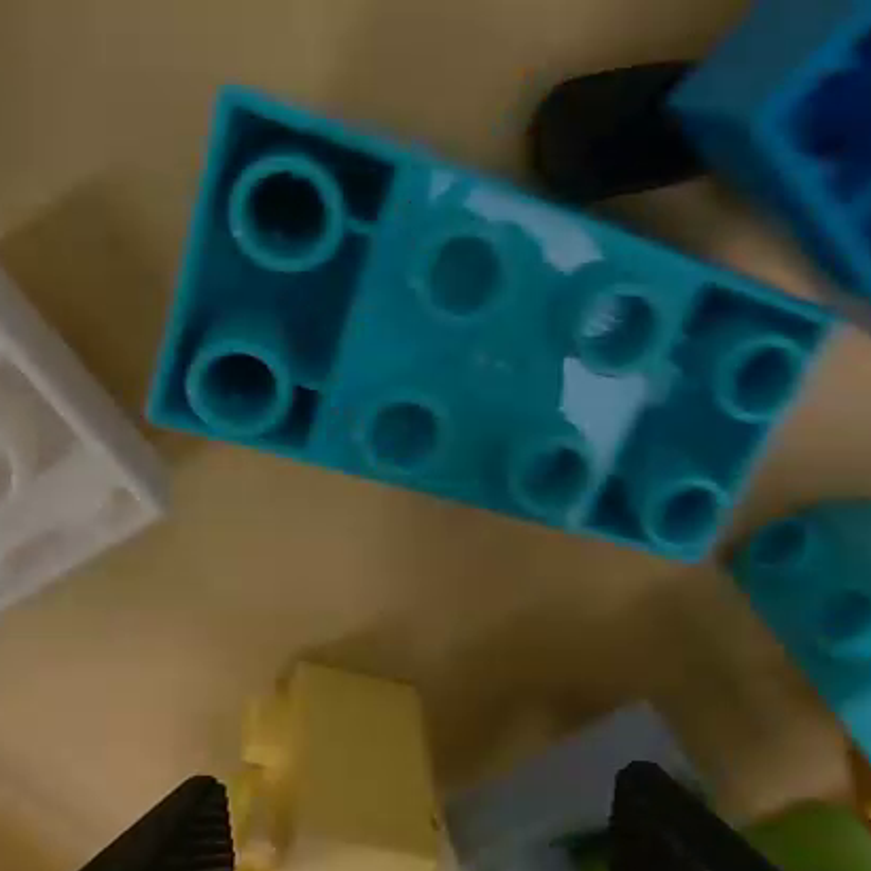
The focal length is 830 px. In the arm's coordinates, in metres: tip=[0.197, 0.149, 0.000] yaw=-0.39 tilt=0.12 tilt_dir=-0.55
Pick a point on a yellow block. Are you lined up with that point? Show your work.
Yellow block: pixel (338, 850)
Spot straight below the gripper: (403, 632)
Error right in the image ≈ -0.011 m
Error up in the image ≈ -0.012 m
Image right, in the arm's axes = (cos(yaw), sin(yaw)) = (cos(-0.39), sin(-0.39)) = (0.925, -0.380)
Image up, in the arm's axes = (-sin(yaw), cos(yaw)) = (0.380, 0.925)
Move = error right × image right + error up × image up = -0.011 × (0.925, -0.380) + (-0.012) × (0.380, 0.925) = (-0.015, -0.007) m
New position = tip + move = (0.197, 0.149) + (-0.015, -0.007) = (0.182, 0.142) m
Length of the move = √((-0.015)² + (-0.007)²) = 0.017 m
Lined up (within 0.02 m)? 0.017 < 0.02, so yes
